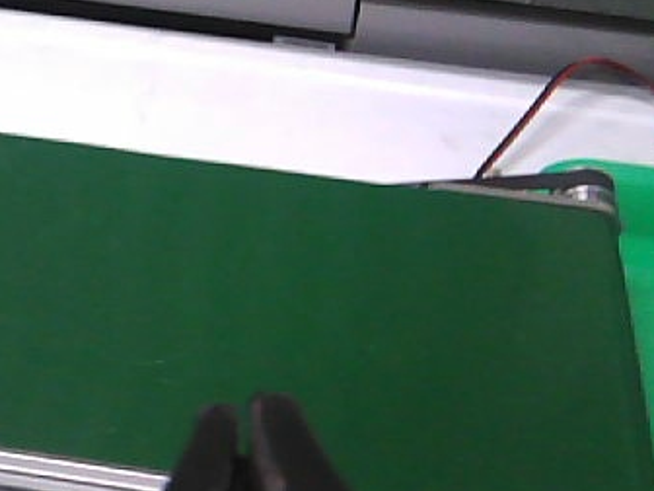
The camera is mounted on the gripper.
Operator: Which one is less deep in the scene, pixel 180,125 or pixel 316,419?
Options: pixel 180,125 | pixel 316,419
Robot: pixel 316,419
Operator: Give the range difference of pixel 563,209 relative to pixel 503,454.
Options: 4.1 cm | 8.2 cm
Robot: 8.2 cm
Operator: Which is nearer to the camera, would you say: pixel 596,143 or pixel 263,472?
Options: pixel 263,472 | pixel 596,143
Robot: pixel 263,472
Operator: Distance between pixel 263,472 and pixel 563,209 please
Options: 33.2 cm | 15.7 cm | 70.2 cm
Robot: 33.2 cm
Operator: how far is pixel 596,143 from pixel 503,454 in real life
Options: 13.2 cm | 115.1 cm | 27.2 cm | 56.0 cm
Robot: 27.2 cm
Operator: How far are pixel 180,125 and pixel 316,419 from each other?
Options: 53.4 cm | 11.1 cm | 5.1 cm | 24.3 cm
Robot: 24.3 cm
